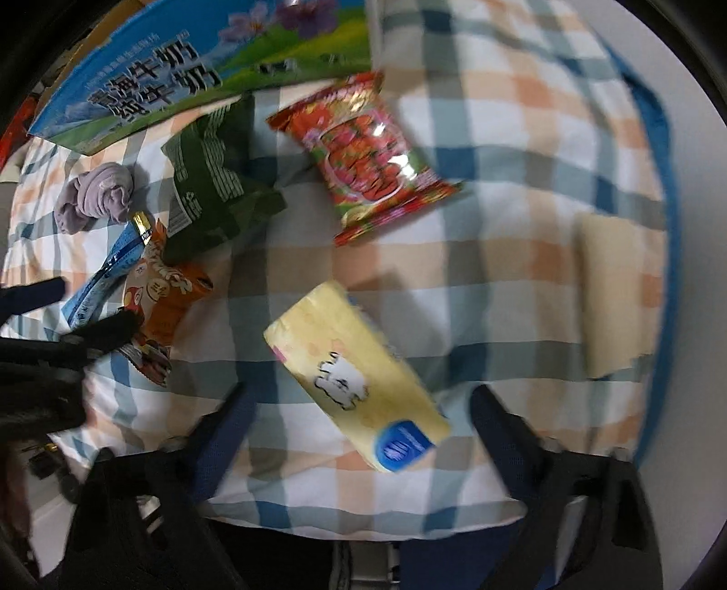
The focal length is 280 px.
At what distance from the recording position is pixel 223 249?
7.61 inches

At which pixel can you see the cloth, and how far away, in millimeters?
(523,136), 176 millimeters

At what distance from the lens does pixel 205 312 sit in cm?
19.6

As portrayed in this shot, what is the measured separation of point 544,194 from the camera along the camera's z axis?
0.18m

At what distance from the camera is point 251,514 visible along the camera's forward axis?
0.20 metres

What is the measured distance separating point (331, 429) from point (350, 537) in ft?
0.41

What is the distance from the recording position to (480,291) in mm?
193

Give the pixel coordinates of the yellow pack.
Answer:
[355,372]

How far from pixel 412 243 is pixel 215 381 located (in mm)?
187

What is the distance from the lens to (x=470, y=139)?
183 millimetres

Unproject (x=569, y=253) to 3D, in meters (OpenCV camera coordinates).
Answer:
(0.173, -0.040, 0.182)

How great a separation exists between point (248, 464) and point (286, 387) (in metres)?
0.09

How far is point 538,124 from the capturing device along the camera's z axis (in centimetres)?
17.3

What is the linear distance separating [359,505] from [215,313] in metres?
0.20

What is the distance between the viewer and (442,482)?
19.3cm

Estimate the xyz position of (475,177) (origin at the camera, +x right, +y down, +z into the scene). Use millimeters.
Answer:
(88, -95, 186)
